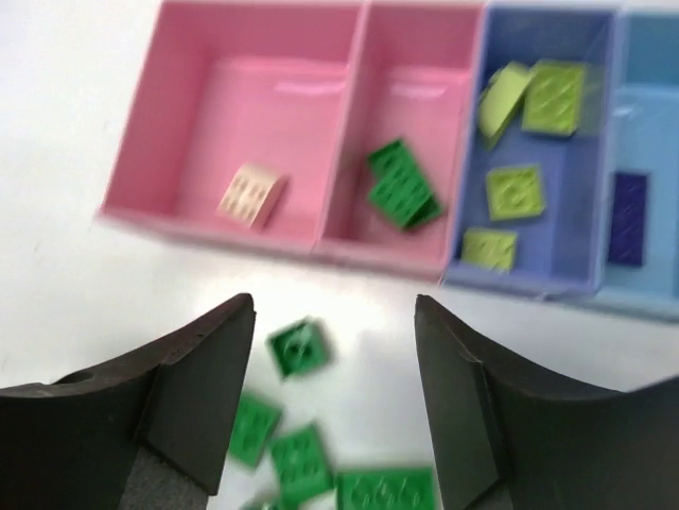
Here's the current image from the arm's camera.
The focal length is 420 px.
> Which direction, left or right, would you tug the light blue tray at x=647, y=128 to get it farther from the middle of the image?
Right.
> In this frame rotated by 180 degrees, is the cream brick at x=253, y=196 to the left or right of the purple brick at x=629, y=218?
Right.
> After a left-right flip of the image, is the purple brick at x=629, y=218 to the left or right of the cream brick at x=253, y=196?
Left.
